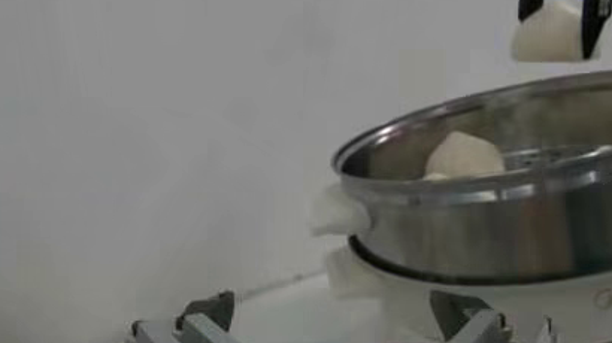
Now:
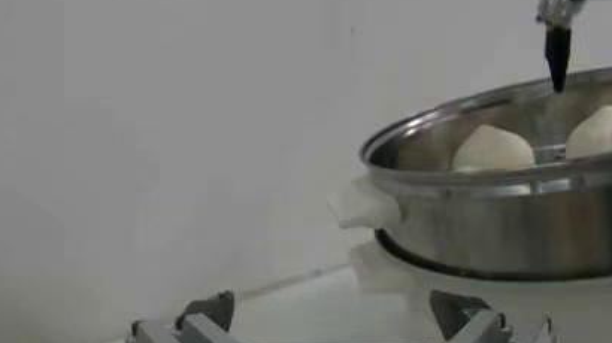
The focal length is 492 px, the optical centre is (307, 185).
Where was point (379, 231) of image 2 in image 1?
[352, 238]
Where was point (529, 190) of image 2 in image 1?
[494, 196]
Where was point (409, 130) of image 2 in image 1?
[381, 138]
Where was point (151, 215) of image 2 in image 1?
[130, 222]
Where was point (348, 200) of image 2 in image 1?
[320, 208]
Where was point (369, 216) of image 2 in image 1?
[342, 223]
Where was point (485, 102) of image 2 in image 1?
[457, 108]
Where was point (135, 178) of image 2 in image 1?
[113, 185]
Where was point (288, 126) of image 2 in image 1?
[267, 132]
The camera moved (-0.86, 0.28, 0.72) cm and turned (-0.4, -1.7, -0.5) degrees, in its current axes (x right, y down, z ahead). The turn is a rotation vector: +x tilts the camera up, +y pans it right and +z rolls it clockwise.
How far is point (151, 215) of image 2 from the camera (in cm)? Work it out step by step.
Match in image 1: (130, 222)
Lens distortion: small
Without the rotation = (130, 222) rotated by (0.4, 1.7, 0.5) degrees = (146, 217)
Shift in x = 146 - 151 = -5 px, too small to triangulate
Depth ~ 67.8 cm
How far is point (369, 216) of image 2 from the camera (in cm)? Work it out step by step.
Match in image 1: (342, 223)
Lens distortion: small
Without the rotation = (342, 223) rotated by (0.4, 1.7, 0.5) degrees = (356, 220)
Shift in x = 356 - 369 = -13 px
Pixels from centre = 356 - 307 = 49 px
Depth = (focal length * move right - pixels from centre * move ahead) / shift = (492 * (-0.86) - 49 * 0.72) / (-13) = (-423.12 - 35.28) / (-13) = -458.4 / (-13) = 35.3 cm
